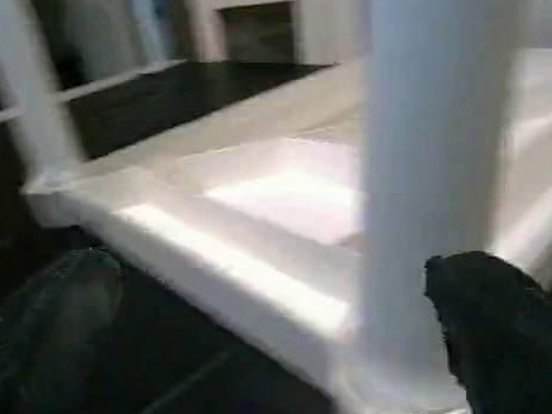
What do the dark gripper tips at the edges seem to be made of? They look like they could be a dark rubber or soft plastic, though it's hard to be certain.
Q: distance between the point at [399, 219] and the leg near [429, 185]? 1.3 centimetres.
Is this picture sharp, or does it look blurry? It looks blurry, with soft, smeared edges across most of the scene.
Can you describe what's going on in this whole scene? A pale structure with upright posts and a low horizontal rail stands on a dark floor, with bright patches of light falling on it. Dark gripper parts show at the lower left and right edges, and a pale surround with a dark opening is visible in the background.
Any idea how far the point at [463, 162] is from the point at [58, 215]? 37.4 centimetres.
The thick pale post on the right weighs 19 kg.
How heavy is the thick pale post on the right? 19 kg
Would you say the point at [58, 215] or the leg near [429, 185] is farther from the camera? The point at [58, 215].
